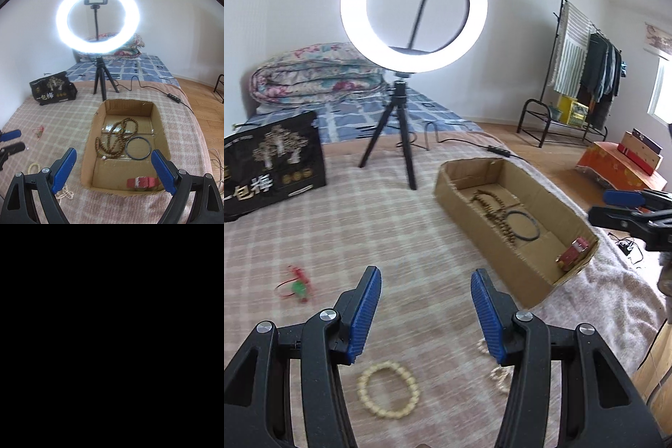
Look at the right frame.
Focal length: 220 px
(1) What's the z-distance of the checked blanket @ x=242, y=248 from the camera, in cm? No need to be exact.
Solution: About 22 cm from the camera.
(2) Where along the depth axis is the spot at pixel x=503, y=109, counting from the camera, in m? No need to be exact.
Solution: Looks like 1.97 m.
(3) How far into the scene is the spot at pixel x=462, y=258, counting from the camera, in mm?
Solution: Around 305 mm.
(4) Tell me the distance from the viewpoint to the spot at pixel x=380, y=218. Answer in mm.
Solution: Around 333 mm.
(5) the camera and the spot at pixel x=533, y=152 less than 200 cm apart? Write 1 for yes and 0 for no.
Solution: 1
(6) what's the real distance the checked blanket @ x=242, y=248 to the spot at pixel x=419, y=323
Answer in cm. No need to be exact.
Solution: roughly 28 cm
